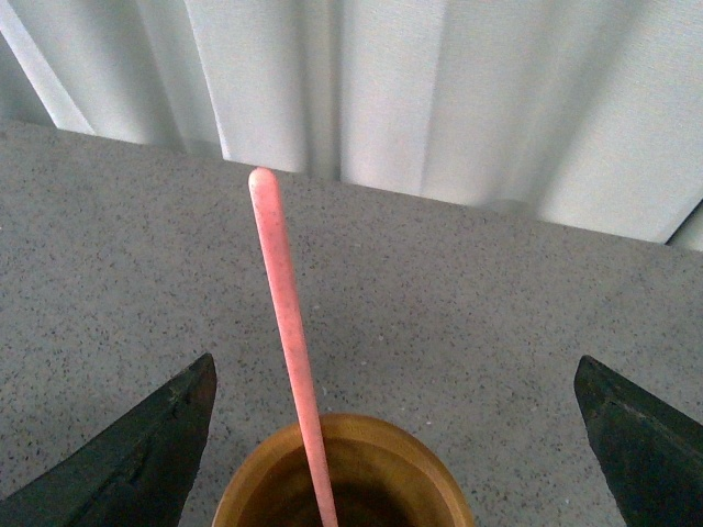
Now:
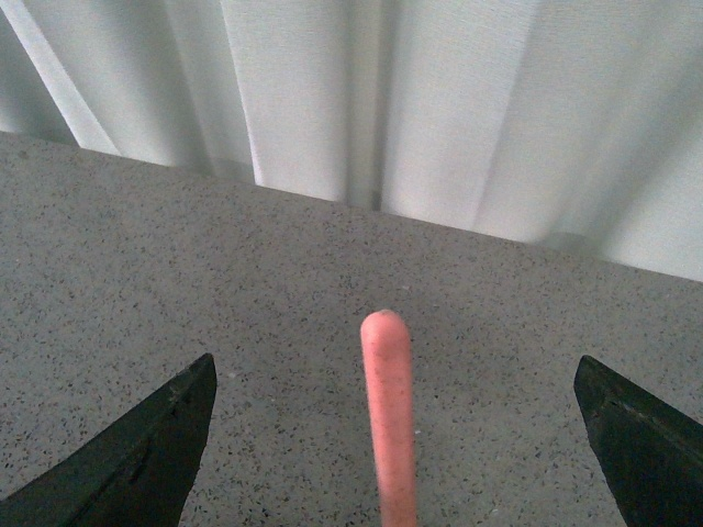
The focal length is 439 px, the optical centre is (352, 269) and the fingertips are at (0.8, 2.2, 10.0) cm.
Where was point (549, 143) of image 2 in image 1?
[478, 110]
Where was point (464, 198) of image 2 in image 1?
[409, 164]
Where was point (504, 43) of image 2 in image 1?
[427, 20]
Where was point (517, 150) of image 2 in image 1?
[451, 118]
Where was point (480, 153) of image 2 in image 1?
[418, 121]
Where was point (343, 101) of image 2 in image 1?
[297, 77]
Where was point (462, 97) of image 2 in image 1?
[399, 70]
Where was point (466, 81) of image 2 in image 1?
[400, 56]
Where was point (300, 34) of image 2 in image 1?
[254, 15]
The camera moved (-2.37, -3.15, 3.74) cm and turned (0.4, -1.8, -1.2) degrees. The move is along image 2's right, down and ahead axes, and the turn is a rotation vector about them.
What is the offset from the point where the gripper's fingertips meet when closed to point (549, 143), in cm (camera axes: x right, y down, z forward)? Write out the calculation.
Same point in image 1: (478, 110)
Lens distortion: small
Corrected for the turn = (478, 110) rotated by (-0.4, 1.8, 1.2) degrees = (496, 115)
Disparity in x = 496 - 549 = -53 px
Pixels from centre = 496 - 352 = 144 px
Depth = (focal length × move right - pixels from centre × move ahead) / disparity = (439 × (-2.37) - 144 × 3.74) / (-53) = (-1040.43 - 538.56) / (-53) = -1578.99 / (-53) = 29.8 cm
Right of the camera = (x - centre x) × depth / focal length = (549 - 352) × 29.8 / 439 = 13.4 cm
Down from the camera = (y - centre y) × depth / focal length = (143 - 269) × 29.8 / 439 = -8.6 cm
Offset = (right, down, depth) - fingertips = (13.4, -8.6, 29.8) - (0.8, 2.2, 10.0) = (12.6, -10.8, 19.8) cm
Would closing now pinch that exact spot? no
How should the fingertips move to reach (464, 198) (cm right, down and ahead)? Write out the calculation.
Same point in image 1: (409, 164)
Lens distortion: small
Corrected for the turn = (409, 164) rotated by (-0.4, 1.8, 1.2) degrees = (425, 168)
Disparity in x = 425 - 464 = -39 px
Pixels from centre = 425 - 352 = 73 px
Depth = (focal length × move right - pixels from centre × move ahead) / disparity = (439 × (-2.37) - 73 × 3.74) / (-39) = (-1040.43 - 273.02) / (-39) = -1313.45 / (-39) = 33.7 cm
Right of the camera = (x - centre x) × depth / focal length = (464 - 352) × 33.7 / 439 = 8.6 cm
Down from the camera = (y - centre y) × depth / focal length = (198 - 269) × 33.7 / 439 = -5.5 cm
Offset = (right, down, depth) - fingertips = (8.6, -5.5, 33.7) - (0.8, 2.2, 10.0) = (7.8, -7.7, 23.7) cm
Would closing now pinch that exact spot? no
